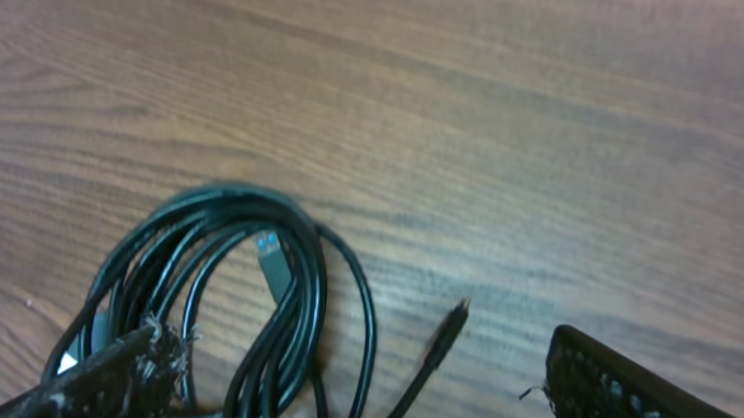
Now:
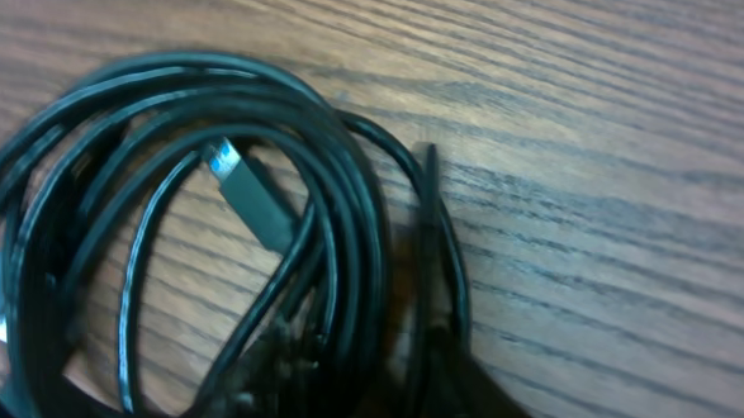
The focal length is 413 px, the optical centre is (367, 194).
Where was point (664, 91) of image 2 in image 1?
[517, 223]
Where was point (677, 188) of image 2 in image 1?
[523, 279]
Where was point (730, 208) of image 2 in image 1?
[550, 291]
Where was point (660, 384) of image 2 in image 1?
[512, 394]
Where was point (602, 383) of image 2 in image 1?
[481, 394]
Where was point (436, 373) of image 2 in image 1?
on the gripper
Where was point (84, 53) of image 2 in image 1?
[161, 183]
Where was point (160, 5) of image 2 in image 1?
[214, 154]
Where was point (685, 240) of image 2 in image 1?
[526, 310]
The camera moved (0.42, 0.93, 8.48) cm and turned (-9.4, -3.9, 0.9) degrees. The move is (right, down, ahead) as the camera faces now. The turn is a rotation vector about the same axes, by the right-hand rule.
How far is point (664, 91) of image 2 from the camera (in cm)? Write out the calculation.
Same point in image 1: (517, 223)
Lens distortion: small
Corrected for the turn = (517, 223) rotated by (9.4, 3.9, -0.9) degrees = (550, 152)
Parallax in x = 550 - 664 = -114 px
Pixels from centre = 550 - 367 = 183 px
Depth = (focal length * move right - pixels from centre * move ahead) / parallax = (413 * 0.42 - 183 * 8.48) / (-114) = (173.46 - 1551.84) / (-114) = -1378.38 / (-114) = 12.1 cm
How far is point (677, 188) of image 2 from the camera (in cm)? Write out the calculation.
Same point in image 1: (523, 279)
Lens distortion: small
Corrected for the turn = (523, 279) rotated by (9.4, 3.9, -0.9) degrees = (553, 209)
Parallax in x = 553 - 677 = -124 px
Pixels from centre = 553 - 367 = 186 px
Depth = (focal length * move right - pixels from centre * move ahead) / parallax = (413 * 0.42 - 186 * 8.48) / (-124) = (173.46 - 1577.28) / (-124) = -1403.82 / (-124) = 11.3 cm
